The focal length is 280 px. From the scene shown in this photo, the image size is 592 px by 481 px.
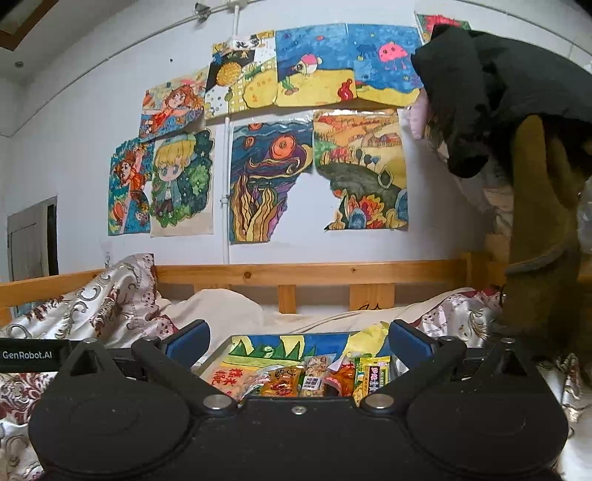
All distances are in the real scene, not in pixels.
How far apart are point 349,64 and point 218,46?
1.654 feet

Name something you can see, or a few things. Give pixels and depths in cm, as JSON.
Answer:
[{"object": "snacks", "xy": [296, 377], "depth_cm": 43.1}]

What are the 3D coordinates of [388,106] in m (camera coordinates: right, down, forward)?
(0.269, -0.452, 0.719)

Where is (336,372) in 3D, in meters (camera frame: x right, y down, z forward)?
(0.060, 0.187, 0.412)

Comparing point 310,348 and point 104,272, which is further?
point 104,272

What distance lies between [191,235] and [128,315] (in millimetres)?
345

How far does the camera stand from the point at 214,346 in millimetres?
625

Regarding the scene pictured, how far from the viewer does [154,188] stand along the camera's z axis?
2.836 feet

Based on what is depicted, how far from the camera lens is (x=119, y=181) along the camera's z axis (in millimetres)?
898

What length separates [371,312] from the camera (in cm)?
64.3

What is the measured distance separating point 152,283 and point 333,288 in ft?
1.711

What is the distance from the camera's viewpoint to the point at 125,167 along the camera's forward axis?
890 mm

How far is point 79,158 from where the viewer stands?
0.950 m

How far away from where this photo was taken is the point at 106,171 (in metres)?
0.913

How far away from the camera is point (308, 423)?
50 millimetres

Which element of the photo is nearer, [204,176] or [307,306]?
[307,306]

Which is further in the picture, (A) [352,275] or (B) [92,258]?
(B) [92,258]

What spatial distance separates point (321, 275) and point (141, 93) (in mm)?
1029
